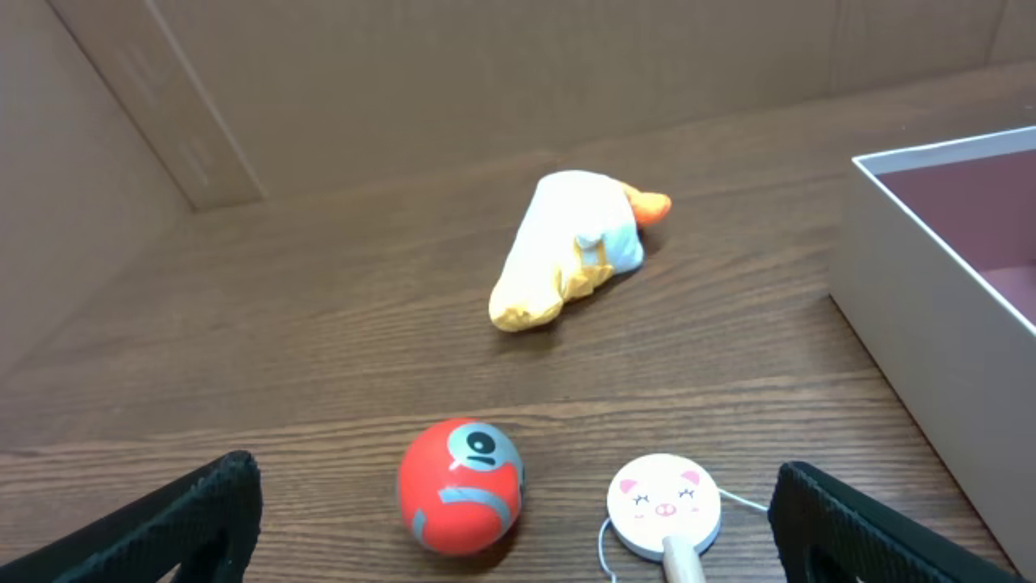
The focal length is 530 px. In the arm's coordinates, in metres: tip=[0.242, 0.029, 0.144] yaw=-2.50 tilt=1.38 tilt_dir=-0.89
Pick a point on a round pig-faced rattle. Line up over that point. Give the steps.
Round pig-faced rattle: pixel (664, 493)
Spot straight below the gripper: below the picture
Offset right in the picture ≈ 0.037 m
Offset up in the picture ≈ 0.080 m
Picture right, in the arm's axes = (cos(yaw), sin(yaw)) = (cos(-2.50), sin(-2.50)) = (-0.801, -0.598)
Picture up, in the arm's axes = (-sin(yaw), cos(yaw)) = (0.598, -0.801)
Move = offset right × picture right + offset up × picture up = 0.037 × (-0.801, -0.598) + 0.080 × (0.598, -0.801) = (0.018, -0.086) m
Goal = tip + move = (0.242, 0.029) + (0.018, -0.086) = (0.260, -0.057) m
Distance to move = √(0.018² + (-0.086)²) = 0.088 m
Lined up already (within 0.02 m)? 0.088 ≥ 0.02, so no
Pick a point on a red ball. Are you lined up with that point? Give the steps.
Red ball: pixel (462, 470)
Spot straight below the gripper: below the picture
Offset right in the picture ≈ -0.045 m
Offset up in the picture ≈ 0.075 m
Picture right, in the arm's axes = (cos(yaw), sin(yaw)) = (cos(-2.50), sin(-2.50)) = (-0.801, -0.598)
Picture up, in the arm's axes = (-sin(yaw), cos(yaw)) = (0.598, -0.801)
Move = offset right × picture right + offset up × picture up = -0.045 × (-0.801, -0.598) + 0.075 × (0.598, -0.801) = (0.081, -0.033) m
Goal = tip + move = (0.242, 0.029) + (0.081, -0.033) = (0.323, -0.004) m
Distance to move = √(0.081² + (-0.033)²) = 0.087 m
Lined up (within 0.02 m)? 0.087 ≥ 0.02, so no
